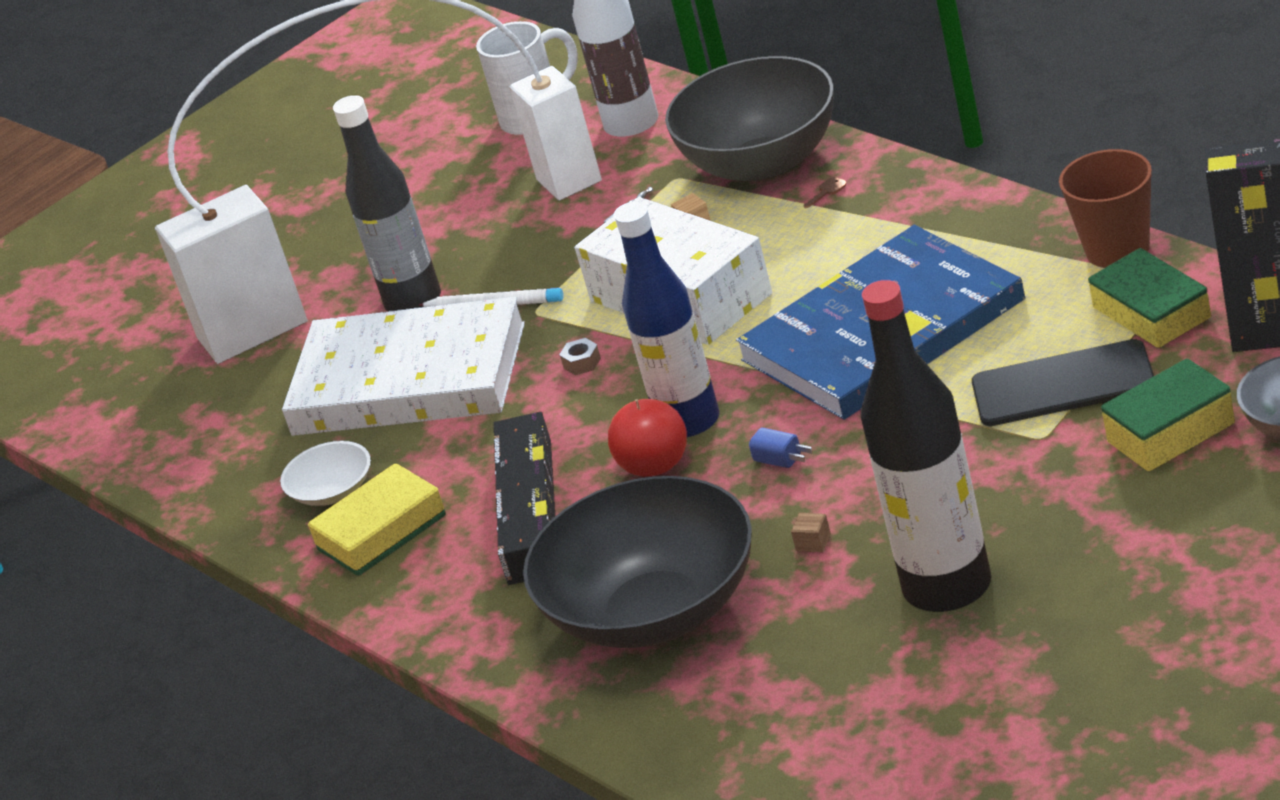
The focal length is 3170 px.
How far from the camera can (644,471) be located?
2.834 m

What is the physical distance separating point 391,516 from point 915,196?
644 millimetres

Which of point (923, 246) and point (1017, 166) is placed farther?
point (1017, 166)

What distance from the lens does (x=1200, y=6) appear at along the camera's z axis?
4986 mm

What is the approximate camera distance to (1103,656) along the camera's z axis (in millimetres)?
2535

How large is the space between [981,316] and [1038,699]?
0.512 metres

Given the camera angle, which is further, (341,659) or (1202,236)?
(1202,236)

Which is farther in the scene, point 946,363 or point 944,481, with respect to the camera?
point 946,363

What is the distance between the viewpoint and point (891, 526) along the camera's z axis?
102.02 inches

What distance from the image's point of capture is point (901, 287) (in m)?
2.961

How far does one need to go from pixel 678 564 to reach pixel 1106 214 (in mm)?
527

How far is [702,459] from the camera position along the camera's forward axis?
2863 mm

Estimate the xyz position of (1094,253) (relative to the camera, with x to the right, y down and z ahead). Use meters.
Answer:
(0.422, -0.136, 2.946)

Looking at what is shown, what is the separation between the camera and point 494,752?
395.9 cm

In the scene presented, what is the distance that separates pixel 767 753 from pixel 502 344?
2.102 ft

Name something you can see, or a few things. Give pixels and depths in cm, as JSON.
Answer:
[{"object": "box", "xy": [699, 260], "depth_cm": 299.8}, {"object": "marker", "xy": [520, 296], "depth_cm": 312.0}]

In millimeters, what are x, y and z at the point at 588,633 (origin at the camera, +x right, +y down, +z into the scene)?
(-43, 193, 2620)

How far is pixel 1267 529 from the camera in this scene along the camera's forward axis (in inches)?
102.81
